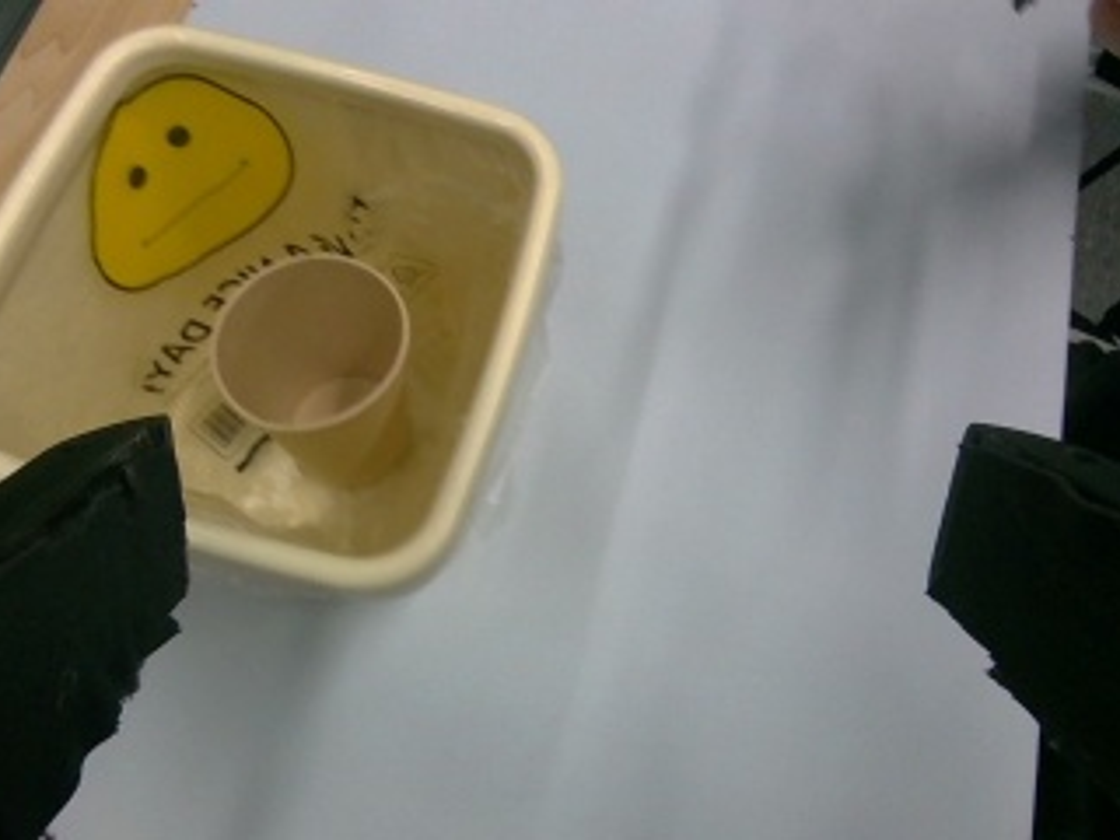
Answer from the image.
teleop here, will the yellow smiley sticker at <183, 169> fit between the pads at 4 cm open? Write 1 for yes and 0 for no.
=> 0
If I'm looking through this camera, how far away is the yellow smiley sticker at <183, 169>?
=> 280 mm.
